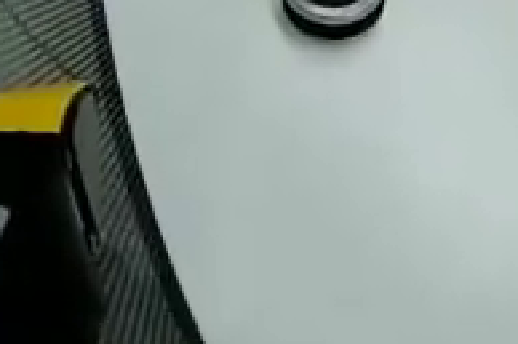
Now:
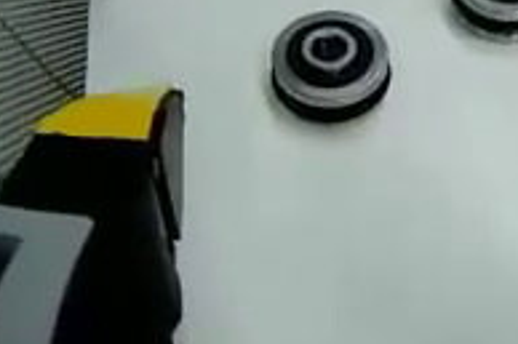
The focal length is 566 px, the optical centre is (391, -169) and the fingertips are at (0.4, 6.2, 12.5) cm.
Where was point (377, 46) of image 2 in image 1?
out of view
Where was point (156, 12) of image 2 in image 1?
out of view
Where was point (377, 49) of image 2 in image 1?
out of view
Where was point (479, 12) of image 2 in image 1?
out of view
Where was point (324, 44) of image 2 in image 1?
out of view
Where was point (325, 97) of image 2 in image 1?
[332, 16]
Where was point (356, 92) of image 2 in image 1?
[358, 10]
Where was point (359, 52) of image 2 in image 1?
out of view
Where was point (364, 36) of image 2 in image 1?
out of view
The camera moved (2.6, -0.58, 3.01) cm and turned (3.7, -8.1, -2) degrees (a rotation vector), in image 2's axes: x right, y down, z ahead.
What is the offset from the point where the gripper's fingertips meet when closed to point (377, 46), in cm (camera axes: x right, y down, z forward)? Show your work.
Same point in image 1: out of view, so can't triangulate
Estimated depth ≈ 19.2 cm
Right of the camera ≈ -0.5 cm
Down from the camera ≈ 7.7 cm
From the fingertips = (right, down, depth) - fingertips = (-0.5, 7.7, 19.2) - (0.4, 6.2, 12.5) = (-0.9, 1.5, 6.7) cm
Between the fingers? no
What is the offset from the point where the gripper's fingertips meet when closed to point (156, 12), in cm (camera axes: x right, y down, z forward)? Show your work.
Same point in image 1: out of view, so can't triangulate
Estimated depth ≈ 22.1 cm
Right of the camera ≈ -10.2 cm
Down from the camera ≈ 7.8 cm
From the fingertips = (right, down, depth) - fingertips = (-10.2, 7.8, 22.1) - (0.4, 6.2, 12.5) = (-10.6, 1.6, 9.6) cm
Between the fingers? no
